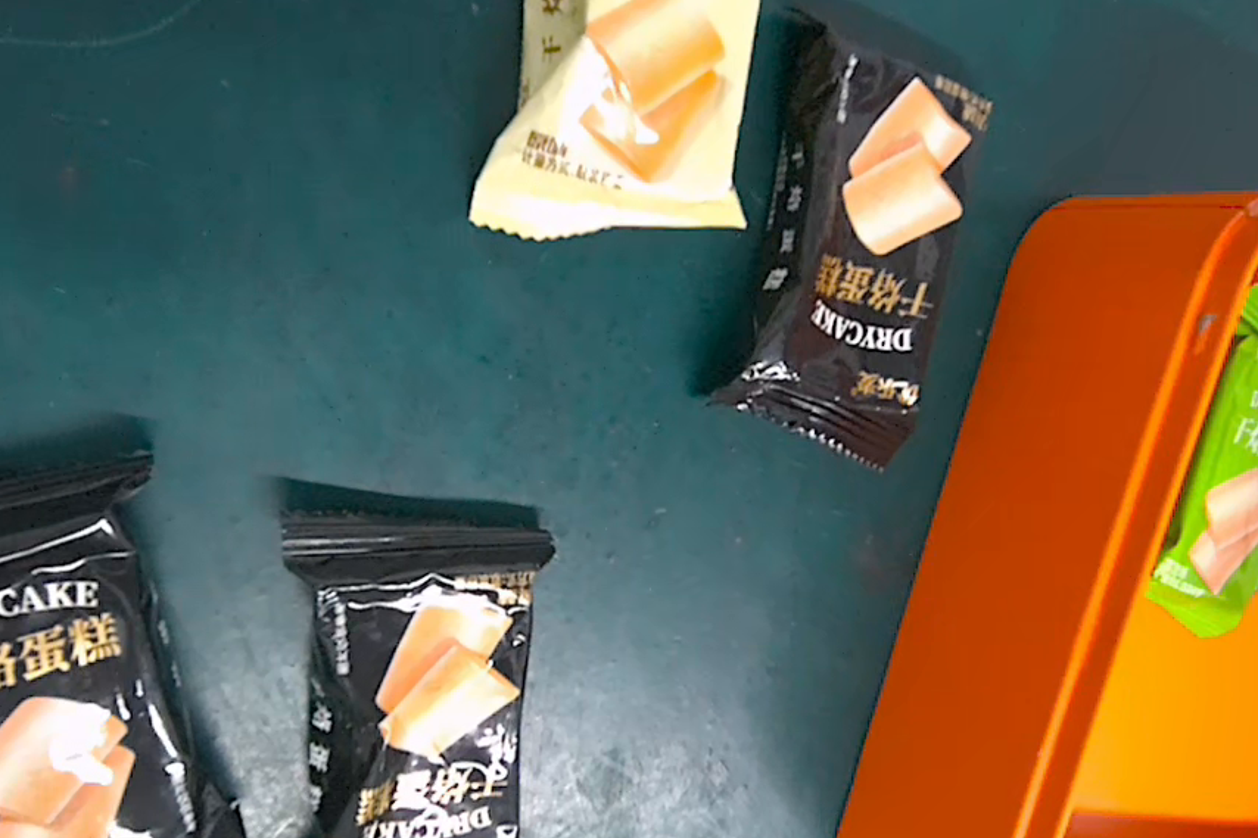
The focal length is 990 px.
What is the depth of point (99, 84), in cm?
16.2
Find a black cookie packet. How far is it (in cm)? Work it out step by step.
Pixel: (881, 130)
Endpoints: (768, 222), (949, 266)
Apparent size = √((949 - 768)² + (266 - 222)²) = 186 px
Physical size ≈ 4.0 cm
Depth = focal length × physical size / apparent size = 990 × 4.0 / 186 = 21.3 cm
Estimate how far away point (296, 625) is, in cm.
19.5
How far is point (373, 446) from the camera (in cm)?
19.2
